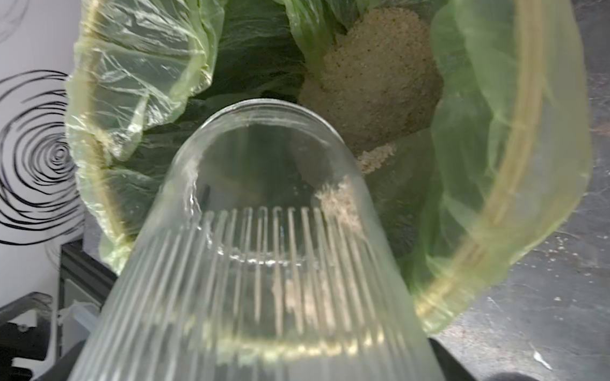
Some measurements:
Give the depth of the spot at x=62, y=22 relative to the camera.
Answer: 0.571 metres
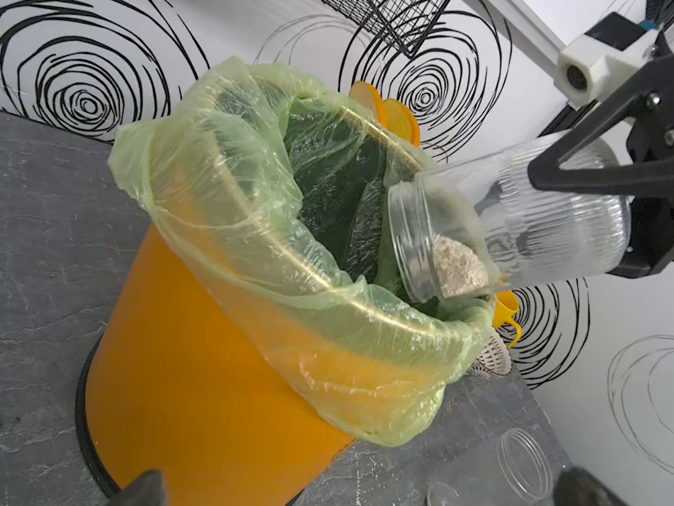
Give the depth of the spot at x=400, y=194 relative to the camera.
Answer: 0.251 metres
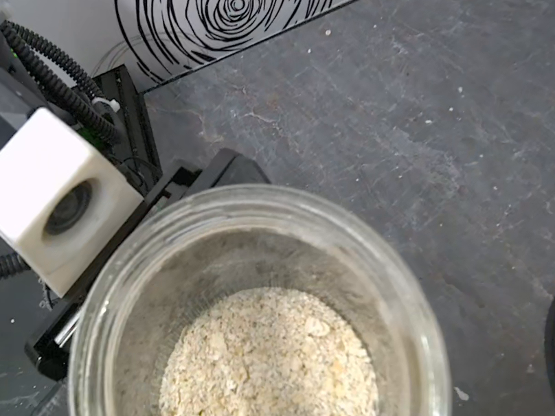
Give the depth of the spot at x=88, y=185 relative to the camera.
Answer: 0.119 metres
